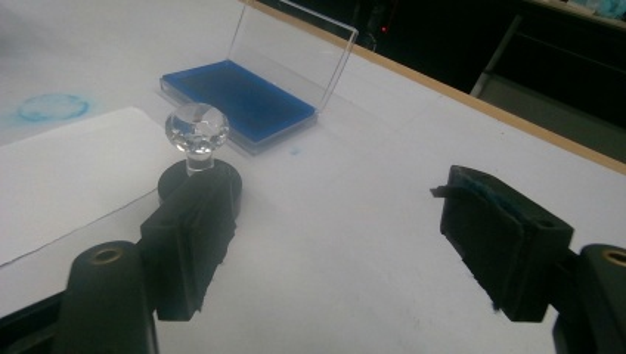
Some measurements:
Input: Could you figure out which of the spot at (384, 25) and the spot at (297, 279) is farther away?
Output: The spot at (384, 25).
Input: Could you figure out which of the stamp @ (198, 139) and the spot at (111, 46) is farther away?
Output: The spot at (111, 46).
Input: Could you figure out which of the spot at (154, 179) and the spot at (327, 75) is farther away?
Output: The spot at (327, 75).
Input: Could you figure out which of the spot at (195, 275) and the spot at (400, 239) is farther away?
Output: The spot at (400, 239).
Input: What's the straight distance from the spot at (297, 279) over to the stamp @ (198, 139)? Use cm. A rough figure will do.
Output: The distance is about 10 centimeters.
Input: Any idea how far the spot at (195, 275) is from the spot at (154, 179)? Use cm. A rough figure will do.
Output: Looks like 19 centimeters.
